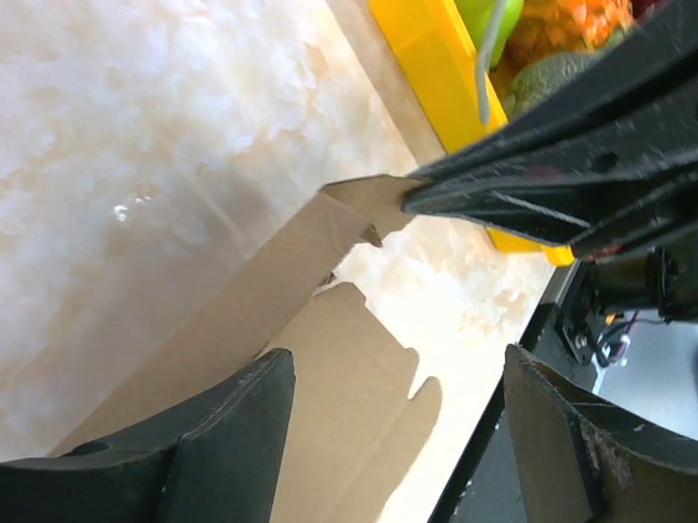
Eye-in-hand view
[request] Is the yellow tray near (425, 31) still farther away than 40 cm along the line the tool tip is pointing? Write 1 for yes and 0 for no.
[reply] 0
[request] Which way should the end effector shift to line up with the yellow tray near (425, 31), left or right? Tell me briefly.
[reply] The yellow tray near (425, 31) lies to the gripper's right.
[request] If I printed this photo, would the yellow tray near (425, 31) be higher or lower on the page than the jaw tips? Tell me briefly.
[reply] In the photo, the yellow tray near (425, 31) appears higher than the jaw tips.
